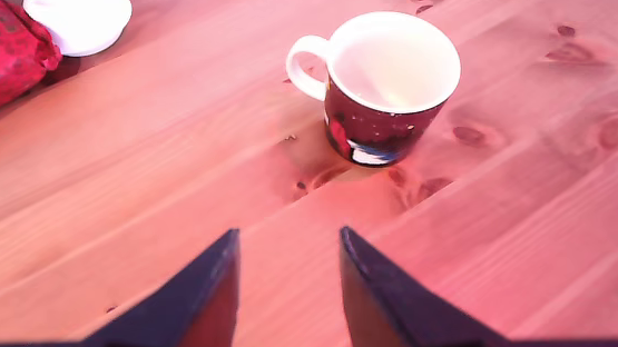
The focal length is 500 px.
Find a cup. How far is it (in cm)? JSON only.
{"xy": [393, 67], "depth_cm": 36.0}
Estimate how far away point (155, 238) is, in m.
0.327
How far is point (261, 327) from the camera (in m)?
0.299
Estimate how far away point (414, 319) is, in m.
0.082
